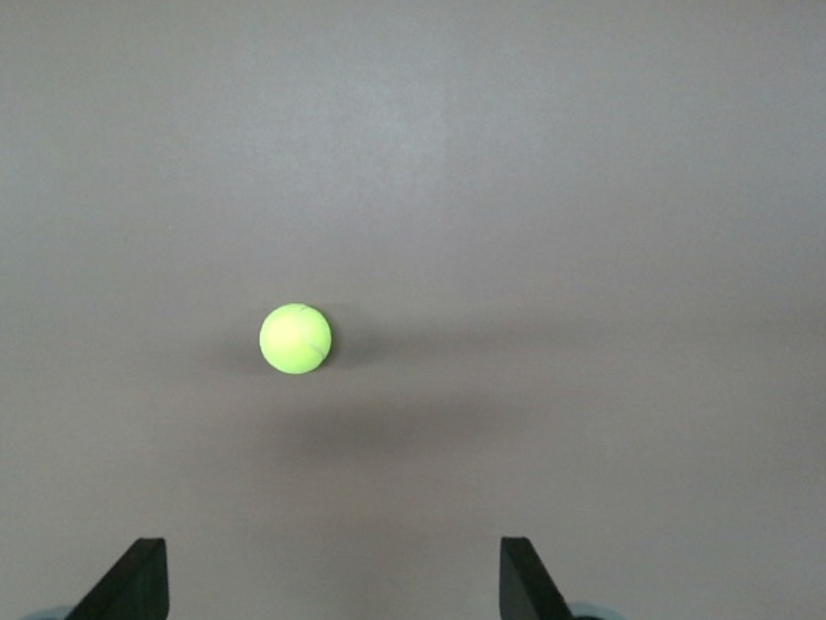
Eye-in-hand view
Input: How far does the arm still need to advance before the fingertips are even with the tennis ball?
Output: 13.5 inches along the approach axis.
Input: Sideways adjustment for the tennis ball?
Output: For the tennis ball: 2.3 inches left.
